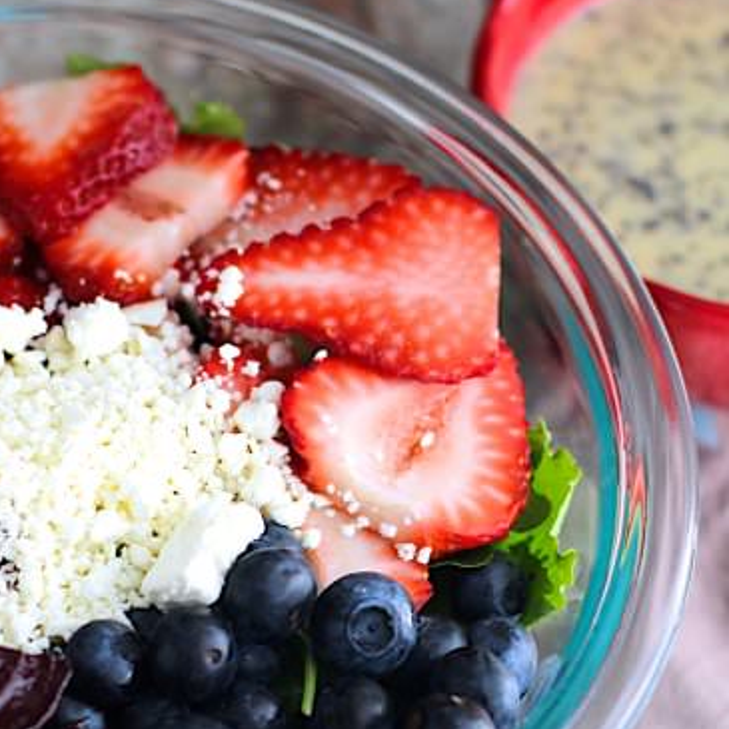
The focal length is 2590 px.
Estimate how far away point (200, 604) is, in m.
0.371
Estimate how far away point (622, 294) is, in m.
0.414
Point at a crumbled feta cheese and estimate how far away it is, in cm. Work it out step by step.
Location: (200, 554)
Endpoints: (154, 604), (248, 504)
Size in pixels = sqrt((248 - 154)**2 + (604 - 504)**2) = 137 px
True size ~ 2.0 cm
Distance from the camera = focal length * true size / size in pixels = 2590 * 2.0 / 137 = 37.8 cm
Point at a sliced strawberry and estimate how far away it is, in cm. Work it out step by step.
Location: (378, 286)
Endpoints: (198, 286), (498, 286)
Size in pixels = 498 - 198 = 300 px
True size ~ 4.7 cm
Distance from the camera = focal length * true size / size in pixels = 2590 * 4.7 / 300 = 40.6 cm
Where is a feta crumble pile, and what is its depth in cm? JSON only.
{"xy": [64, 474], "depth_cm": 37.7}
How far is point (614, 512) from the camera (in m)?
0.397
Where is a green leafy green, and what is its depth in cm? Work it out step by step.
Location: (546, 528)
Endpoints: (540, 620), (548, 428)
Size in pixels = sqrt((548 - 540)**2 + (620 - 428)**2) = 192 px
True size ~ 3.0 cm
Distance from the camera = focal length * true size / size in pixels = 2590 * 3.0 / 192 = 40.5 cm
